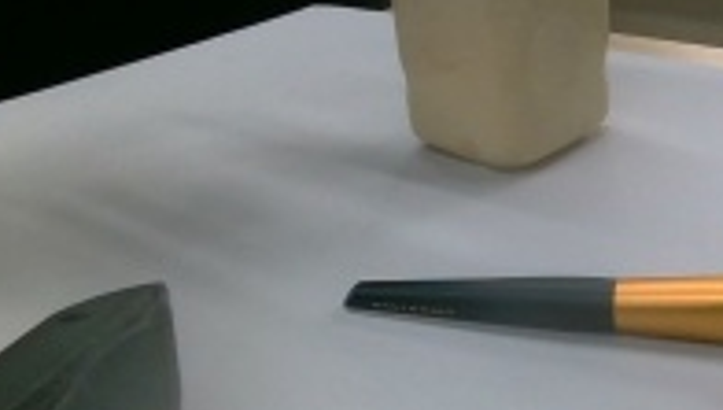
Input: Along the viewing direction, how far away is the spot at 363,64? (in inches)
Output: 22.0
Input: Which has the lower depth value, the spot at 215,90 or the spot at 285,238?
Output: spot at 285,238
Input: How far are the spot at 437,60 and the spot at 285,238 from each other? (in inches)
Output: 4.1
Input: Depth of the spot at 189,12 minus depth of the spot at 282,367? (in inches)
Output: 27.3
Input: Give me the direct distance from the spot at 189,12 to the spot at 282,367. (in inches)
Output: 30.0
